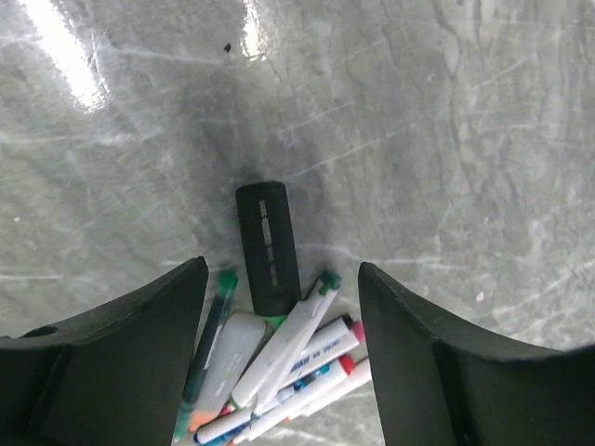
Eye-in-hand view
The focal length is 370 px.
Distance between the spot at pixel [236, 39] and the spot at pixel [180, 229] please
In mm, please.
It comes to 91 millimetres.
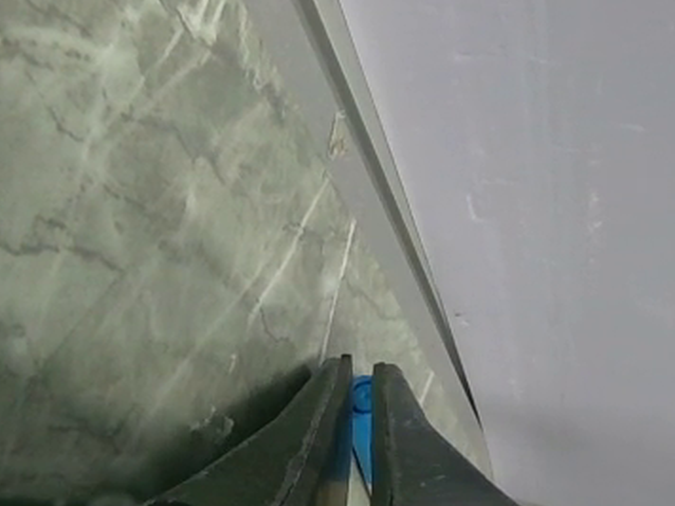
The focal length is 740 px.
Distance between the spot at pixel [622, 300] and the spot at pixel [296, 220] please
In mm, please.
It comes to 174 millimetres.
